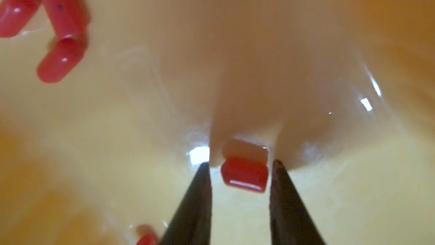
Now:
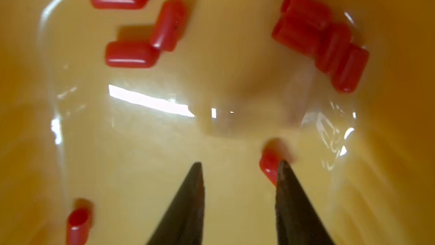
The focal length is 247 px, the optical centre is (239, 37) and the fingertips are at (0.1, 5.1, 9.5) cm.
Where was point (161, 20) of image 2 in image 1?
[48, 7]
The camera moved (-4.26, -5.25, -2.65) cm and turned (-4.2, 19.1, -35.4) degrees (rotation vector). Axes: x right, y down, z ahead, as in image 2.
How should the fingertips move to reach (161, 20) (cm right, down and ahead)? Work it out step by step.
In image 1: (48, 7)
Lens distortion: small
Without the rotation = (48, 7) rotated by (4.2, -19.1, 35.4) degrees = (-47, -210)
Disparity in y = -210 − 20 = -230 px
Pixels from centre = -210 − 37 = -247 px
Depth = (focal length × move down − pixels from centre × move ahead) ÷ disparity = (247 × (-5.25) − (-247) × (-2.65)) ÷ (-230) = (-1296.75 − 654.55) ÷ (-230) = -1951.3 ÷ (-230) = 8.5 cm
Right of the camera = (x − centre x) × depth ÷ focal length = (161 − 239) × 8.5 ÷ 247 = -2.7 cm
Down from the camera = (y − centre y) × depth ÷ focal length = (20 − 37) × 8.5 ÷ 247 = -0.6 cm
Offset = (right, down, depth) − fingertips = (-2.7, -0.6, 8.5) − (0.1, 5.1, 9.5) = (-2.8, -5.7, -1.0) cm
Would the fingertips close on that exact spot? no
